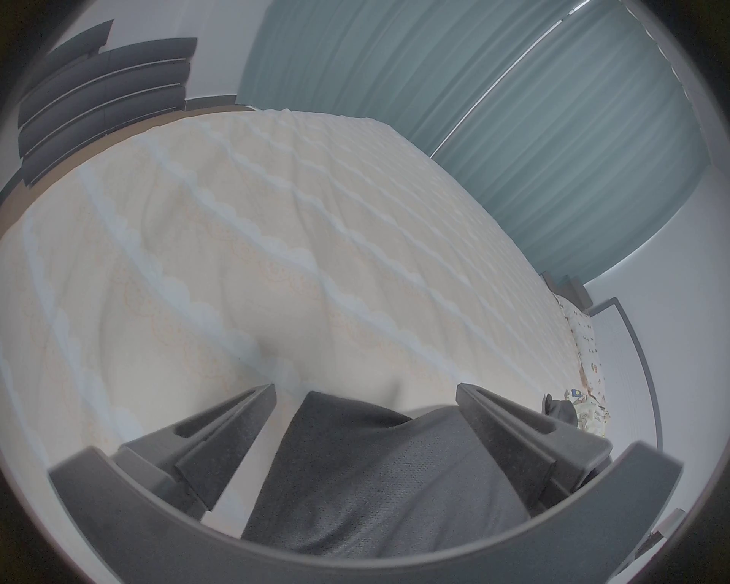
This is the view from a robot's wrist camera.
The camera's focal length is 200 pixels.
Guess how far the spot at (x=311, y=301) is from the lens. I need it in inches. Answer: Its depth is about 5.6 in.
Less than 13 in from the camera: is that where the spot at (x=313, y=202) is? Yes or no? Answer: Yes
The spot at (x=185, y=344) is how far from the camera? I need it in inches. Answer: 3.4 in or so.
Of the spot at (x=502, y=368) and the spot at (x=227, y=257), which lies nearer to the camera? Answer: The spot at (x=227, y=257), by the look of it.
